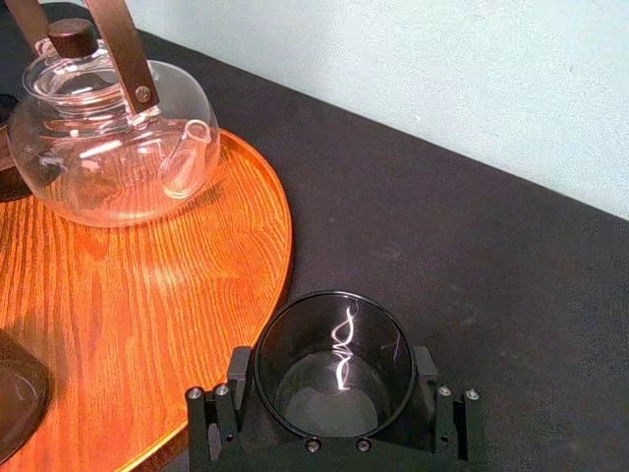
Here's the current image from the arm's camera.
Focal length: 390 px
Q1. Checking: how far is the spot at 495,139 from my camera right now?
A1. 311 mm

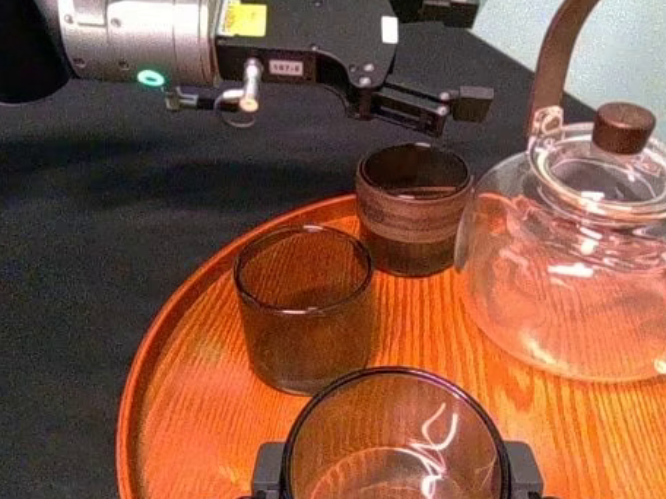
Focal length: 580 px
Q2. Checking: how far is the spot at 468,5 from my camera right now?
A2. 348 mm

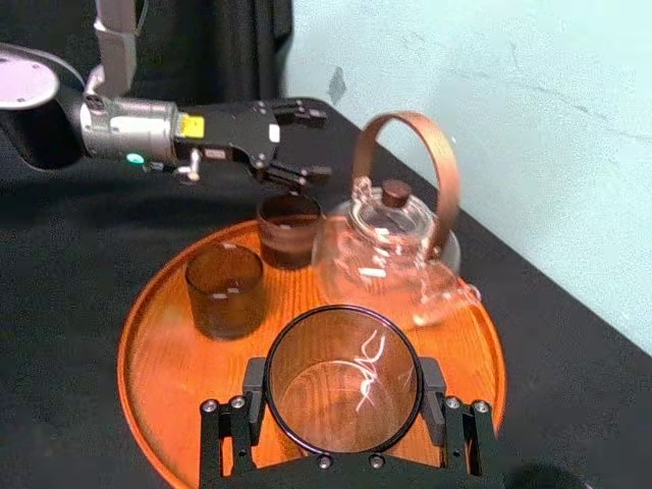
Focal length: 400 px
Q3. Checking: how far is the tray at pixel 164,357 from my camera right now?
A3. 340 mm

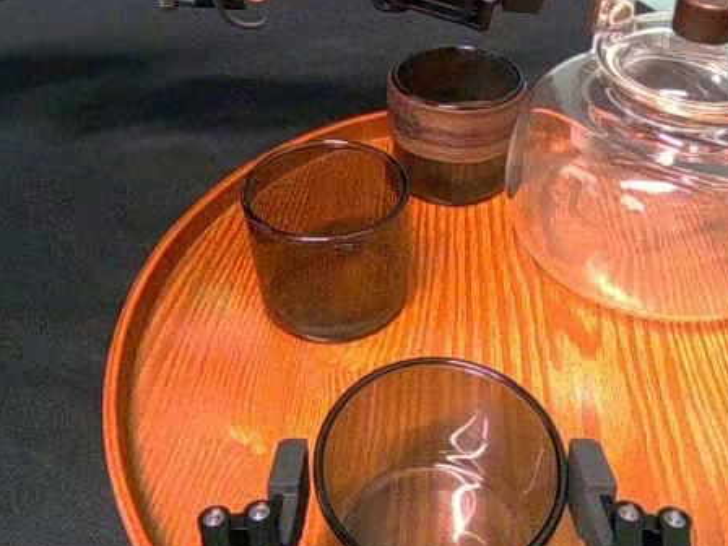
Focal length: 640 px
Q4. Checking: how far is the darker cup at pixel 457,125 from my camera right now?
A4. 302 mm

